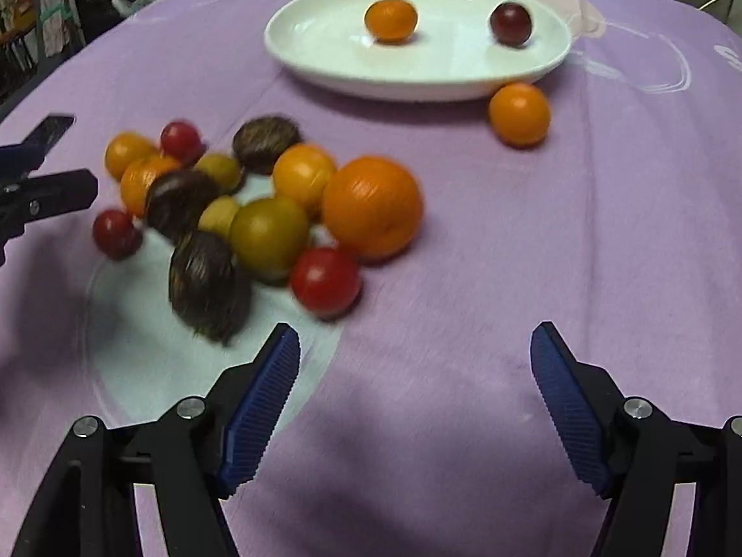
**Could you tell me the width of the dark red tomato at (326, 274), in centimetres? Reply in plain English.**
A gripper closing on the dark red tomato at (326, 274) needs an opening of about 2.8 centimetres.

**Does the large orange at (373, 207) stretch wider than 2 centimetres?**
Yes

**Depth to the large orange at (373, 207), please. Give it in centimetres. Reply in plain English.**
From where the picture was taken, the large orange at (373, 207) is about 15.8 centimetres away.

**What's the spatial distance between the white oval plate at (451, 58) and the lilac printed cloth at (673, 224), in centimetres? Reply in plain English.**
The 3D distance between the white oval plate at (451, 58) and the lilac printed cloth at (673, 224) comes to 20.6 centimetres.

**At what distance from the camera does the dark red tomato at (326, 274) appear, in centimetres? Reply in plain English.**
The dark red tomato at (326, 274) appears at a camera distance of 15.2 centimetres.

**What's the distance from my viewpoint to the lilac printed cloth, in centimetres? Reply in plain English.**
The z-distance from the camera to the lilac printed cloth is 19.4 centimetres.

**Please tell me the depth of the white oval plate as seen from the camera. Give it in centimetres. Reply in plain English.**
From where the picture was taken, the white oval plate is about 29.7 centimetres away.

